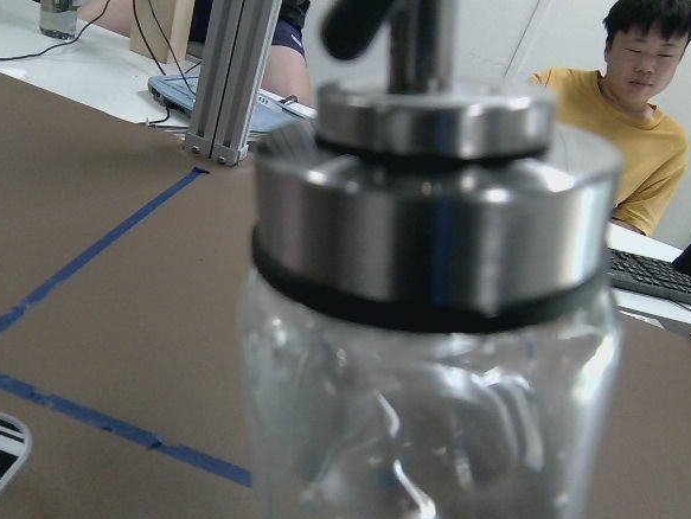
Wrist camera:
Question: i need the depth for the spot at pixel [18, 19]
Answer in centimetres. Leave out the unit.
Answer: 117.5

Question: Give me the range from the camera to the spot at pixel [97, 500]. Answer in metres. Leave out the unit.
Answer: 0.276

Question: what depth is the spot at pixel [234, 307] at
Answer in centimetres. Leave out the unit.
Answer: 43.6

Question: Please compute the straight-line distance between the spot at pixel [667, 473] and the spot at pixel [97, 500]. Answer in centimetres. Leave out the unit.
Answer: 41.7

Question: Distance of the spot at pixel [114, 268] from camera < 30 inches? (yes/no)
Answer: Yes

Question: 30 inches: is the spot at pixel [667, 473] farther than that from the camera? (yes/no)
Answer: No

